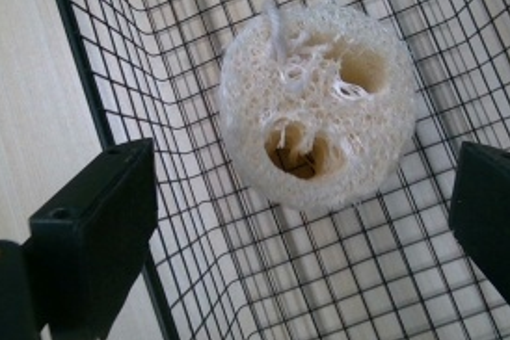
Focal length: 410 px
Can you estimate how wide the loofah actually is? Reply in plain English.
About 58 mm.
